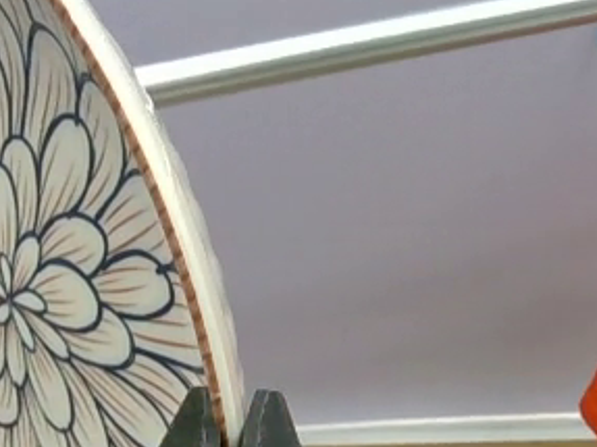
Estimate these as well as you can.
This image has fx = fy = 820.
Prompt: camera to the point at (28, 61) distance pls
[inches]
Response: 7.1

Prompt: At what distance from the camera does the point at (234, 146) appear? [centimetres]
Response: 72.6

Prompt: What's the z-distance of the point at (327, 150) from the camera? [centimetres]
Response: 72.2

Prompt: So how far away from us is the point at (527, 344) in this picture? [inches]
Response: 32.6

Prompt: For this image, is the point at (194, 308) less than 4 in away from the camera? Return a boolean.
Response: False

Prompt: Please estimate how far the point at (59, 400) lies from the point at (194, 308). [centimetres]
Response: 10.0

